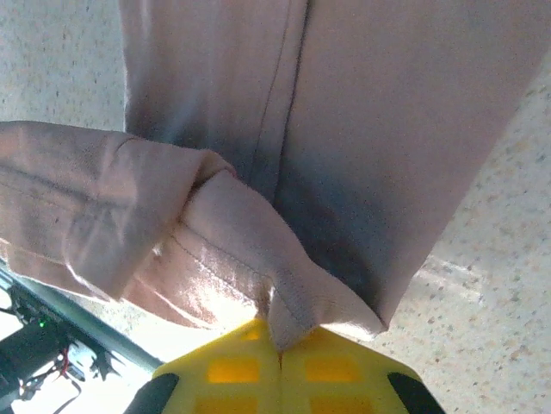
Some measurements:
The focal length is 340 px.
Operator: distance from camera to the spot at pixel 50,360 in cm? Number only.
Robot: 44.7
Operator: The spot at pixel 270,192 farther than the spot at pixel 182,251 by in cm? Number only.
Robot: 8.3
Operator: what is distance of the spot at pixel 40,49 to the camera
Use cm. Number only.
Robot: 26.0
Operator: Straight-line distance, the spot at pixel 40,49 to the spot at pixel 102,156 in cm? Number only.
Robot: 20.3
